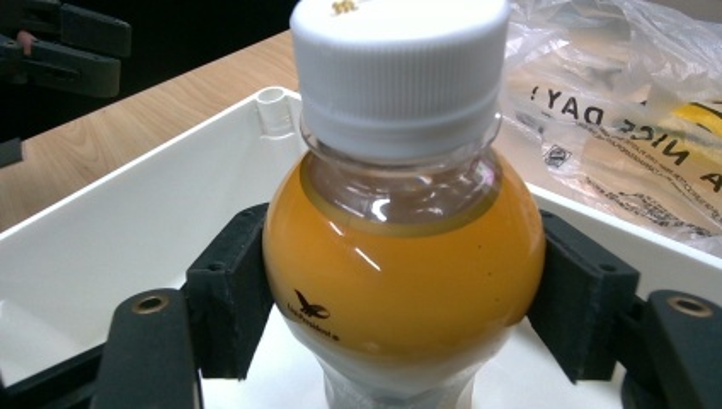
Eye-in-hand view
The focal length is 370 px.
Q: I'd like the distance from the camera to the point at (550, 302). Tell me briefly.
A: Looking through the camera, the point at (550, 302) is about 8.2 centimeters away.
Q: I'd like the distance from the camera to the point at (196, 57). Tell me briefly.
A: Looking through the camera, the point at (196, 57) is about 116.4 centimeters away.
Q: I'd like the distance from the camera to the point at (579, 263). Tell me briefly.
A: Looking through the camera, the point at (579, 263) is about 7.3 centimeters away.
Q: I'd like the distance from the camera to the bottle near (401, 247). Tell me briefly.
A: Looking through the camera, the bottle near (401, 247) is about 6.3 centimeters away.
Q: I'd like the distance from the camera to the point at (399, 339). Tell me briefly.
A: Looking through the camera, the point at (399, 339) is about 6.4 centimeters away.
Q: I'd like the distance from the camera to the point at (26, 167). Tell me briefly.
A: Looking through the camera, the point at (26, 167) is about 33.4 centimeters away.
